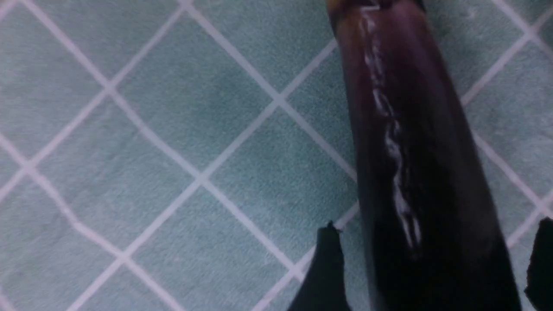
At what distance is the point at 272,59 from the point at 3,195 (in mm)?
118

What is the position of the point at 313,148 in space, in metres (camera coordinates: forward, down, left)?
(0.151, -0.005, -0.011)

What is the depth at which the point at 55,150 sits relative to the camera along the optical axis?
15.4cm

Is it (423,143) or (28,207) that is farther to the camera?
(28,207)

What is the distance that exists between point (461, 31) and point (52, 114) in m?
0.162

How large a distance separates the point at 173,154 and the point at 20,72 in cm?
6.9

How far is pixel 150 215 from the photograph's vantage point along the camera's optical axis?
0.500 feet

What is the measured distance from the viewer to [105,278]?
0.153 meters

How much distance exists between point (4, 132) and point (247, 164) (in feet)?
0.317

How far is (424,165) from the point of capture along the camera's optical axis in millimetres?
108

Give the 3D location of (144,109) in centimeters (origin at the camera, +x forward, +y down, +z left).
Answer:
(15.3, -2.1, 5.5)

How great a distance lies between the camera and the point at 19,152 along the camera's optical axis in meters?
0.154

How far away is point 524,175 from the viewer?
150 mm

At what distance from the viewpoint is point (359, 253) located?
0.150 m

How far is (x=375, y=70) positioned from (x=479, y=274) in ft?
0.208

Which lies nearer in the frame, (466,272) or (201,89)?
(466,272)

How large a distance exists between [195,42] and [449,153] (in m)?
0.102

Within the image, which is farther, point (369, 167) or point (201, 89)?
point (201, 89)

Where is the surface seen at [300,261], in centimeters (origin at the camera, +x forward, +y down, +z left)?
(15.1, 3.8, -0.6)

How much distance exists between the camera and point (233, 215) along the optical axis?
0.152m

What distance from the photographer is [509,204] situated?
150 millimetres
